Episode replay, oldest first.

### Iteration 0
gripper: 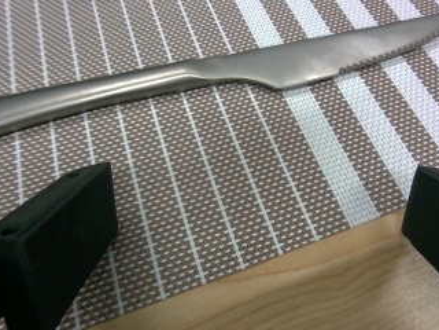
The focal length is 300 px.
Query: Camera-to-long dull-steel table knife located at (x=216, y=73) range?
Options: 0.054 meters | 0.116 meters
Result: 0.116 meters
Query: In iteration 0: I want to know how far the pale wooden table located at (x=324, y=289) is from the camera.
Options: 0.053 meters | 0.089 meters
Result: 0.089 meters
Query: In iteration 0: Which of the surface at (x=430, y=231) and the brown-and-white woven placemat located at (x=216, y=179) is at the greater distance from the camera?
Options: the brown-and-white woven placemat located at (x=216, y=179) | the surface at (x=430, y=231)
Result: the brown-and-white woven placemat located at (x=216, y=179)

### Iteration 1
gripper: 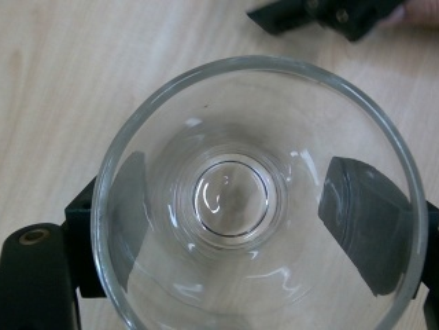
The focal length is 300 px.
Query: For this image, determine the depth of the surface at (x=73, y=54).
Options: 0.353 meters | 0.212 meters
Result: 0.212 meters
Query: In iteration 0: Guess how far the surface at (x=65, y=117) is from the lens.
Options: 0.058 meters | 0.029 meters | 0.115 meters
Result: 0.115 meters

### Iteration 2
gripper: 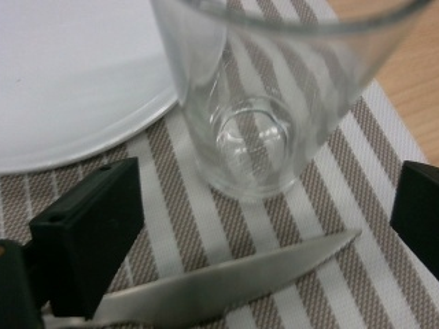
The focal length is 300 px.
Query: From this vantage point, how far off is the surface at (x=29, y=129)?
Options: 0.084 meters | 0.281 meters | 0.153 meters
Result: 0.153 meters
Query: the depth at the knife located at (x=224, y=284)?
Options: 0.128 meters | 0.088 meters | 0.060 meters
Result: 0.128 meters

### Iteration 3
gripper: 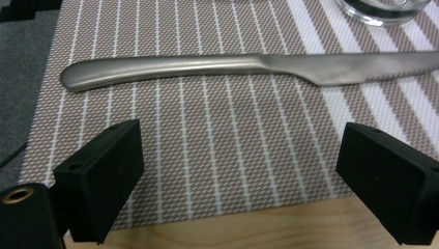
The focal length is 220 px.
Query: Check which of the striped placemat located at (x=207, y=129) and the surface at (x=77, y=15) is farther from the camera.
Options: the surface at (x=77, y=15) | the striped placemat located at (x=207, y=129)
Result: the surface at (x=77, y=15)
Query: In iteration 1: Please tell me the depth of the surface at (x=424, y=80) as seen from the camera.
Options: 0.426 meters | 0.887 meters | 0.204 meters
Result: 0.204 meters
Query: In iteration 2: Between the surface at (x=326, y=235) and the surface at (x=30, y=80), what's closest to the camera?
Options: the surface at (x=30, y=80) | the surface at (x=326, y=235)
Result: the surface at (x=326, y=235)
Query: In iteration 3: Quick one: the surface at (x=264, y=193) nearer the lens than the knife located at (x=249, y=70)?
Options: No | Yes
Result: Yes
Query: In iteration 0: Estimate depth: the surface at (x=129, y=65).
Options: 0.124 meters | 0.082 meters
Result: 0.124 meters
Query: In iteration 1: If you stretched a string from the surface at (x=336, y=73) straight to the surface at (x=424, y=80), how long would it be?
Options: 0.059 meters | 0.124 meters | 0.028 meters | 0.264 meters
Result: 0.059 meters
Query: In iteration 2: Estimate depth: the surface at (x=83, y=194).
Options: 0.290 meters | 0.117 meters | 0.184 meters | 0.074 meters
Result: 0.074 meters
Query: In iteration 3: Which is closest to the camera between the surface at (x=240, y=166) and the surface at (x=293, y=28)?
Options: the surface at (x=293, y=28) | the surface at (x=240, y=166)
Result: the surface at (x=240, y=166)
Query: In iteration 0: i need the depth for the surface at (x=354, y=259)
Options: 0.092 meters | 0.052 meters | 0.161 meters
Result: 0.092 meters
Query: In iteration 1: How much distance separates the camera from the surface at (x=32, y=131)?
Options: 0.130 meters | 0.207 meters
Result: 0.207 meters
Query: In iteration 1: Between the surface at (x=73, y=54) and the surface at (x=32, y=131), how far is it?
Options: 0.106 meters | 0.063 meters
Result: 0.063 meters
